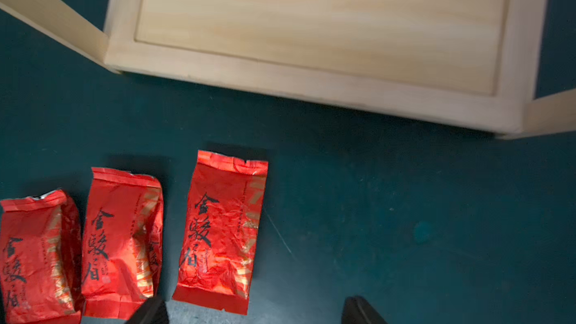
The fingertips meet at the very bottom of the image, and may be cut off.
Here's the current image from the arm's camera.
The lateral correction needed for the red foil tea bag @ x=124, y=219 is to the left.
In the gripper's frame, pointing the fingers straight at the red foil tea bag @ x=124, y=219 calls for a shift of 91 millimetres left and 37 millimetres down.
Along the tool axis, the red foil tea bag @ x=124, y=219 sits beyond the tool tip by 96 millimetres.
